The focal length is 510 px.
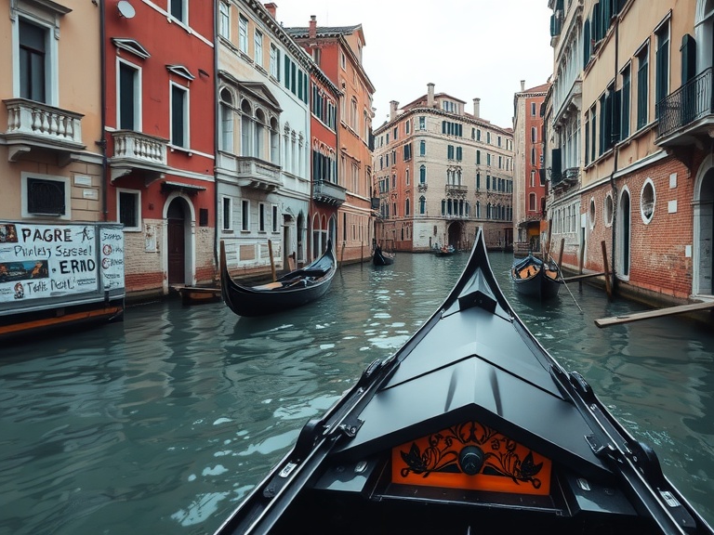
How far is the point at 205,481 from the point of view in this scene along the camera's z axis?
2647mm

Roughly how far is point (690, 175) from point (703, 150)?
1.53 ft

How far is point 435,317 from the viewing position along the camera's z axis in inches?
167

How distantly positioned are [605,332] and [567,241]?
9434 mm

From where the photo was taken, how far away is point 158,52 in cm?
948

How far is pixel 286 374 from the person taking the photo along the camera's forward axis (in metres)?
4.66

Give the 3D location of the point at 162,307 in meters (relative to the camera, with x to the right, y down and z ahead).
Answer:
(-3.19, 0.67, 8.74)

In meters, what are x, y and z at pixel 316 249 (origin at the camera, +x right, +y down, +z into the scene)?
(-1.38, -0.63, 18.08)

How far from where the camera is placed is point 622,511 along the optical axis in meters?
1.35

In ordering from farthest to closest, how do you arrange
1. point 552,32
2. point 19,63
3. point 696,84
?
point 552,32 → point 19,63 → point 696,84

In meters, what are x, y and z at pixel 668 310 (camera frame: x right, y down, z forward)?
(3.35, 0.46, 5.26)

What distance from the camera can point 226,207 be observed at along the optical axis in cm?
1172

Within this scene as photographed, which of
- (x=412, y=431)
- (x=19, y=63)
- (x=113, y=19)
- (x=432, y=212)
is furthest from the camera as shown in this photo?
(x=432, y=212)

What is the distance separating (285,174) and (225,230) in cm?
378

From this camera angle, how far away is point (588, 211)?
40.0 feet

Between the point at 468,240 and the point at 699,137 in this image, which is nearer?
the point at 699,137

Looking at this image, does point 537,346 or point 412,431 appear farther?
point 537,346

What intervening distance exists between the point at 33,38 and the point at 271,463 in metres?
7.18

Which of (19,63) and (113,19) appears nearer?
(19,63)

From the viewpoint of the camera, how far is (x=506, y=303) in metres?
4.63

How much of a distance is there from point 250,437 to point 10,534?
1.27 m

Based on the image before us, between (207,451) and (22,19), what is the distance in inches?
269

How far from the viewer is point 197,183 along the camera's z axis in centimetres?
1062
